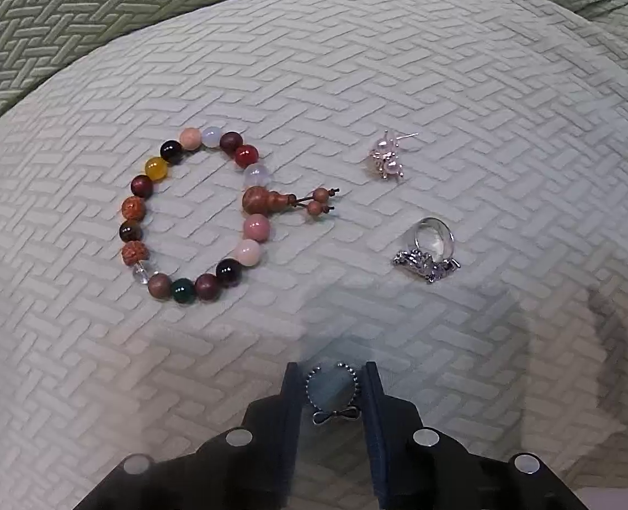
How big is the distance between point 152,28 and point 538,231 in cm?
25.1

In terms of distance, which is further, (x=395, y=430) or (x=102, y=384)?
(x=102, y=384)

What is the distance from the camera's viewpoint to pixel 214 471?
0.06 m

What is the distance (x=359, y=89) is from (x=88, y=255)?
0.478 ft

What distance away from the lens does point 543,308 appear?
12.6 centimetres

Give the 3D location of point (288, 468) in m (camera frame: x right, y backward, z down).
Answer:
(-0.006, -0.068, 0.049)

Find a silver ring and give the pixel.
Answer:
(428, 248)

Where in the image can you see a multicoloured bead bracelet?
(196, 215)

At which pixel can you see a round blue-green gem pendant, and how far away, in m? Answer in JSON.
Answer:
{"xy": [331, 391], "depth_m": 0.111}

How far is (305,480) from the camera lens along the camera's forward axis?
4.29 inches

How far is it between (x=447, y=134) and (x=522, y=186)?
43mm

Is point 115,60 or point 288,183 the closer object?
point 288,183

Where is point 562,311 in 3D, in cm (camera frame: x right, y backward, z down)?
(11.3, -12.5, 2.3)

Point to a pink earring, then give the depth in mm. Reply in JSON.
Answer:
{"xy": [386, 161], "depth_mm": 140}

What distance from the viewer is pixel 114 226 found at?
13.3 cm

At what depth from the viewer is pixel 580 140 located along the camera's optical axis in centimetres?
14.9

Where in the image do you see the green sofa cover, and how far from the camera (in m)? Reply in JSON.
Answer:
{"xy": [491, 88], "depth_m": 0.154}

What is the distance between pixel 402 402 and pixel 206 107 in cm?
14.9

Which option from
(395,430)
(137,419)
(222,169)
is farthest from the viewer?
(222,169)

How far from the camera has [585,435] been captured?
11.0cm

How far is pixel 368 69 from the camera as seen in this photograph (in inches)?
6.07

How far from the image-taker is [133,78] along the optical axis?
15.6cm
